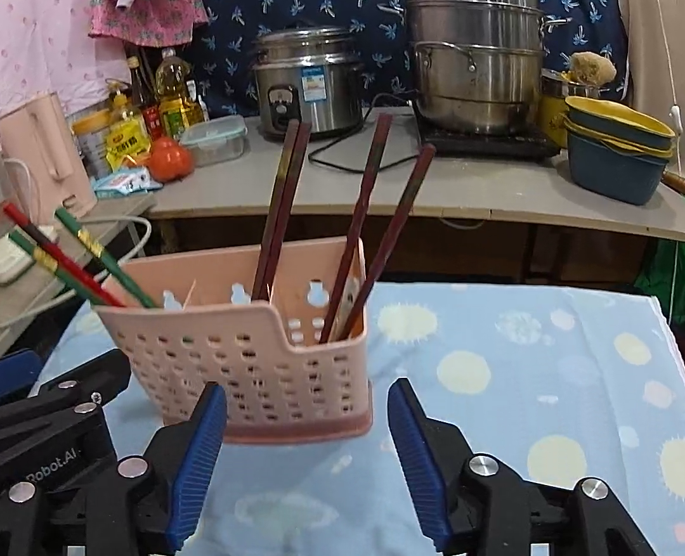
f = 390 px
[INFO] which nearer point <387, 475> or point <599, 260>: point <387, 475>
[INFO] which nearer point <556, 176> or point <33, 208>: point <33, 208>
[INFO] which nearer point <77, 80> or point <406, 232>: point <406, 232>
